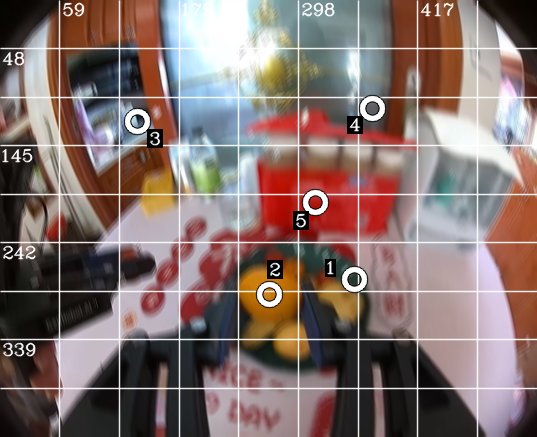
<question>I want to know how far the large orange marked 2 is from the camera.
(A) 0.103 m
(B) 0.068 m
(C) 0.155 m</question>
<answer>A</answer>
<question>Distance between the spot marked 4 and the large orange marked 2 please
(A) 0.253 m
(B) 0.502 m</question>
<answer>B</answer>
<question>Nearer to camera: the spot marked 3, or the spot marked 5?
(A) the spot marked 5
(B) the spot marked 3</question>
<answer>A</answer>
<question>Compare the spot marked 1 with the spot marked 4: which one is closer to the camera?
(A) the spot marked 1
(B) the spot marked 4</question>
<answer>A</answer>
